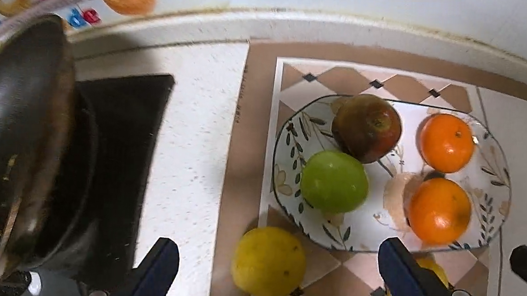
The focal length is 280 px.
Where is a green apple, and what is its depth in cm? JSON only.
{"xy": [334, 182], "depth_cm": 21.7}
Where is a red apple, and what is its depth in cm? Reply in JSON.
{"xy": [367, 128], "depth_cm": 22.6}
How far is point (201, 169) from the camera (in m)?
0.287
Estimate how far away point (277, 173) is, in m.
0.252
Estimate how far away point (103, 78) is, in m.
0.334
